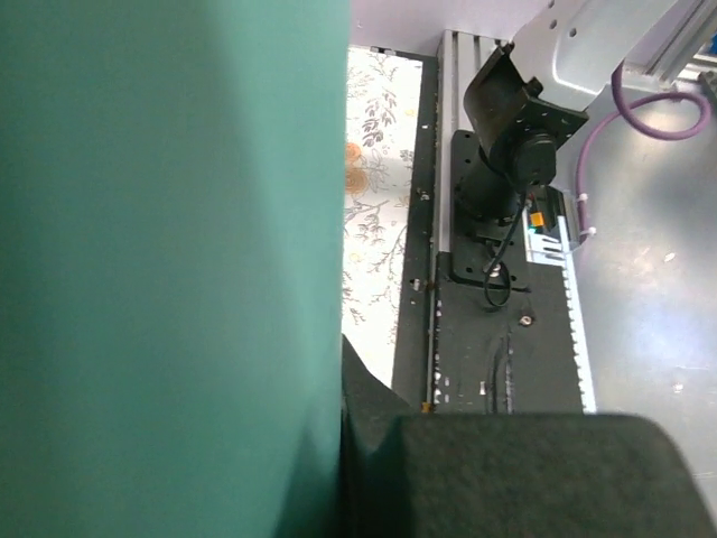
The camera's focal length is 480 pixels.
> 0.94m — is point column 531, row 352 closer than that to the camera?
Yep.
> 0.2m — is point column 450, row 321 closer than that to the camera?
Nope.
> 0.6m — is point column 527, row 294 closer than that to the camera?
Yep.
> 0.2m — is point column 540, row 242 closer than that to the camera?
Nope.
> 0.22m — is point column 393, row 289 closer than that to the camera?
Nope.
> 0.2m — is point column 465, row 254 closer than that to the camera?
Nope.
